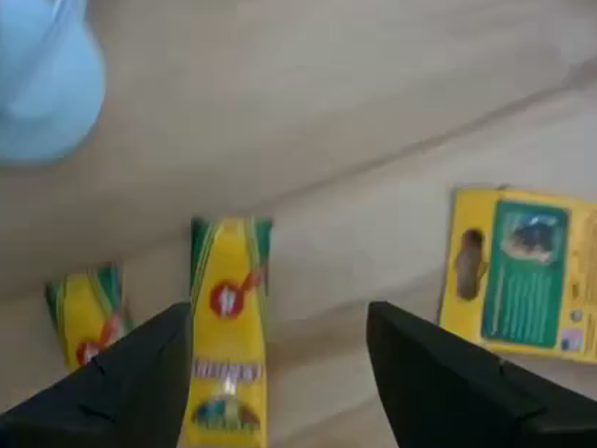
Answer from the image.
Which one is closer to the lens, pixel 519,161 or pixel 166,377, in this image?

pixel 166,377

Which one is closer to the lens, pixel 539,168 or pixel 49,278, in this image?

pixel 49,278

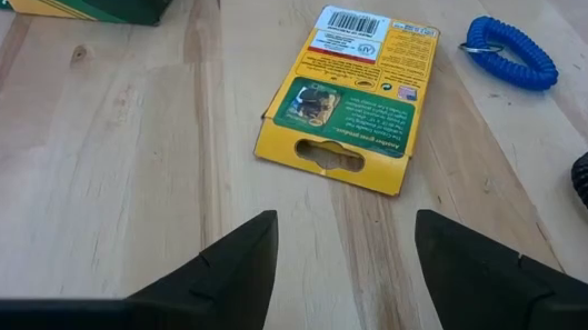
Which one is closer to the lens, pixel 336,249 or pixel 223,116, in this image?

pixel 336,249

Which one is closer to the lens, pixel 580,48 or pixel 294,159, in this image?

pixel 294,159

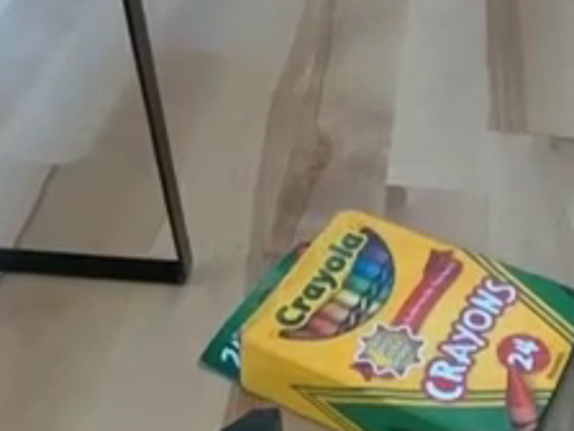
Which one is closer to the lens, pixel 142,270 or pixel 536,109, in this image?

pixel 142,270

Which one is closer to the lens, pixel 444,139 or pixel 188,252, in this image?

pixel 188,252

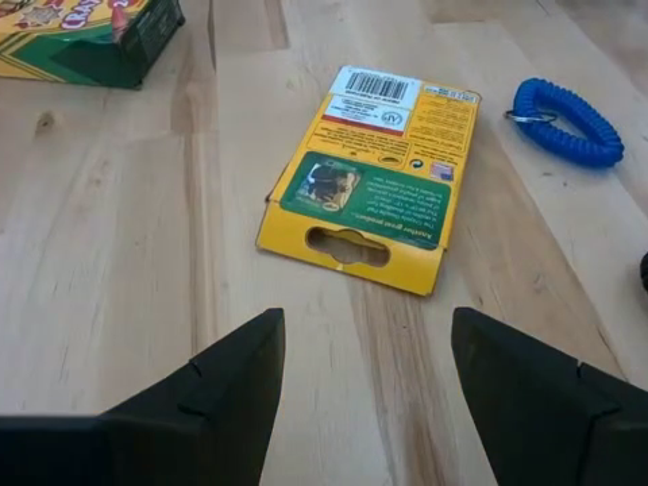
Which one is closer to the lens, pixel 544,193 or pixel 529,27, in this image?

pixel 544,193

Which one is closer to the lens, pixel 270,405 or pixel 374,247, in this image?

pixel 270,405

